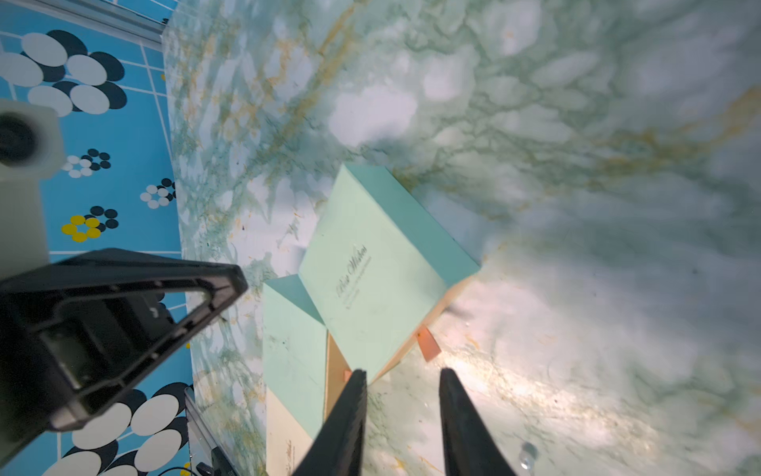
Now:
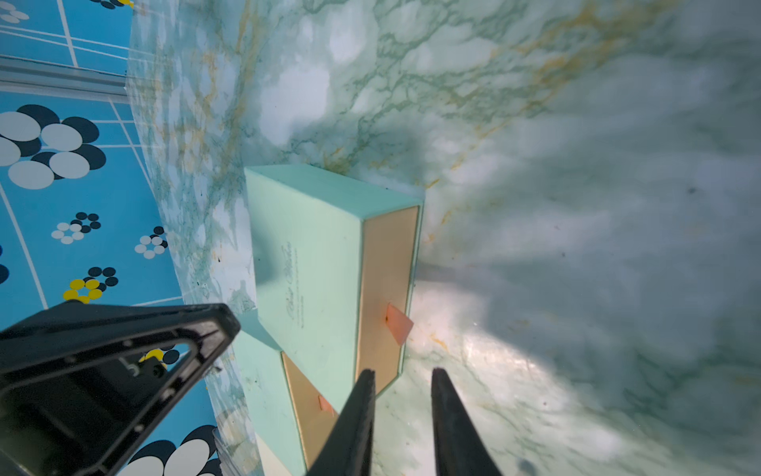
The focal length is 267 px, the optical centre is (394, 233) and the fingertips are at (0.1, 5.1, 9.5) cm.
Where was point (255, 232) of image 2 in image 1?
[325, 221]
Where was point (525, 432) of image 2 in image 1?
[534, 421]
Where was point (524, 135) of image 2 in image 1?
[583, 203]
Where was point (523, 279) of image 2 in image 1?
[558, 306]
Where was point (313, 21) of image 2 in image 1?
[411, 56]
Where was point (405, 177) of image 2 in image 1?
[472, 206]
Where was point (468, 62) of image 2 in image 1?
[549, 137]
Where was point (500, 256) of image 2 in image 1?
[542, 285]
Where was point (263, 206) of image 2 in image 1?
[341, 205]
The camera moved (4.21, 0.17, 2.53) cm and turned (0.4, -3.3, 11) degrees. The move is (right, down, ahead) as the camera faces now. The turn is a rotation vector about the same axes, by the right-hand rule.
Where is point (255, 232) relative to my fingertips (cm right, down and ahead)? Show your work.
Same point in image 1: (325, 221)
Lens distortion: small
Without the rotation = (325, 221) rotated by (-0.4, 3.3, -11) degrees = (340, 235)
Parallax in x = 340 - 255 = 85 px
Pixels from centre = 340 - 394 = -54 px
Depth = (focal length · move right - pixels from centre · move ahead) / parallax = (267 · 4.21 - (-54) · 2.53) / 85 = (1124.07 - (-136.62)) / 85 = 1260.69 / 85 = 14.8 cm
Right of the camera = (x - centre x) · depth / focal length = (255 - 394) · 14.8 / 267 = -7.7 cm
Down from the camera = (y - centre y) · depth / focal length = (232 - 233) · 14.8 / 267 = -0.1 cm
Offset = (right, down, depth) - fingertips = (-7.7, -0.1, 14.8) - (0.1, 5.1, 9.5) = (-7.8, -5.2, 5.3) cm
Between the fingers? no
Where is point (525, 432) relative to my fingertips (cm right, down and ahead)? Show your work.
Same point in image 1: (534, 421)
Lens distortion: small
Without the rotation = (534, 421) rotated by (-0.4, 3.3, -11) degrees = (590, 398)
Parallax in x = 590 - 525 = 65 px
Pixels from centre = 590 - 394 = 196 px
Depth = (focal length · move right - pixels from centre · move ahead) / parallax = (267 · 4.21 - 196 · 2.53) / 65 = (1124.07 - 495.88) / 65 = 628.19 / 65 = 9.7 cm
Right of the camera ≈ 4.7 cm
Down from the camera ≈ 6.8 cm
Offset = (right, down, depth) - fingertips = (4.7, 6.8, 9.7) - (0.1, 5.1, 9.5) = (4.6, 1.7, 0.2) cm
Between the fingers? maybe
